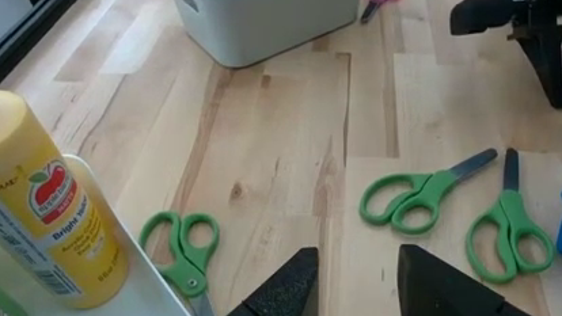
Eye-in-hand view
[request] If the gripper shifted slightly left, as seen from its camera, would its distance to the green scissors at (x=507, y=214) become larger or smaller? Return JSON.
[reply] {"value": "larger"}
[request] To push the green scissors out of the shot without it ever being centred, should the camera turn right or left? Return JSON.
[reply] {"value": "left"}
